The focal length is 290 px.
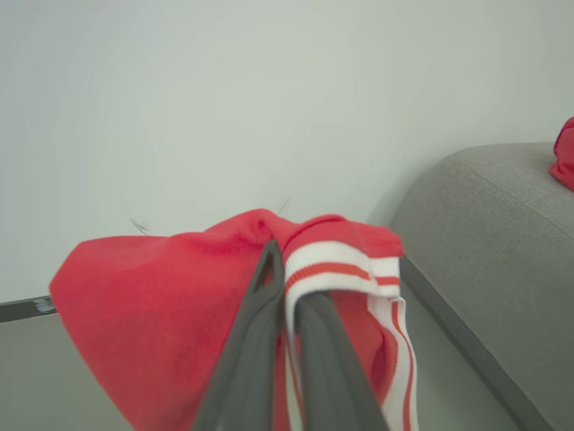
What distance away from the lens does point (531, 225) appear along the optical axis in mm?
414

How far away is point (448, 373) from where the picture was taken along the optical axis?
566mm

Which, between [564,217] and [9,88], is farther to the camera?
[564,217]

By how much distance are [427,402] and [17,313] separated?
2.527ft

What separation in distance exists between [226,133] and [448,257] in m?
0.446

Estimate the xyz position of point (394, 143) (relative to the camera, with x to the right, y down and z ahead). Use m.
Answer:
(0.211, -0.141, 0.574)

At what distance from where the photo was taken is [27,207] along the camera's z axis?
1.414ft

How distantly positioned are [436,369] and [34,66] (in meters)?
0.788

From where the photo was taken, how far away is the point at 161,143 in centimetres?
43.3

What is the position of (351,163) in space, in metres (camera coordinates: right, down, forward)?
(0.126, -0.100, 0.574)

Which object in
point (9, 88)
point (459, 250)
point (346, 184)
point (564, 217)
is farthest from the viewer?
point (346, 184)

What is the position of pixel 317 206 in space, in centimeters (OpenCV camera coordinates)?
(6.5, -1.7, 62.4)

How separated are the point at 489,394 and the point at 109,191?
2.495 feet

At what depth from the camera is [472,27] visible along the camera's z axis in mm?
460

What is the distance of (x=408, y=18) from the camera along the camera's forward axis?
0.420 meters

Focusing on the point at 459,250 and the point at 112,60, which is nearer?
the point at 112,60

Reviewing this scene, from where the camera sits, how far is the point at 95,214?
1.555ft

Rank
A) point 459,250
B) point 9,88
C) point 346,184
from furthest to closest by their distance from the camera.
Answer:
point 346,184 > point 459,250 > point 9,88

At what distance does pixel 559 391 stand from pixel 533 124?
0.570 metres

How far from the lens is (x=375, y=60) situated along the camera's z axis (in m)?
0.449

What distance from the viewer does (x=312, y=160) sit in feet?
1.774

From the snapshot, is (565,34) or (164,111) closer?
(164,111)

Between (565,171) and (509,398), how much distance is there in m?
0.385
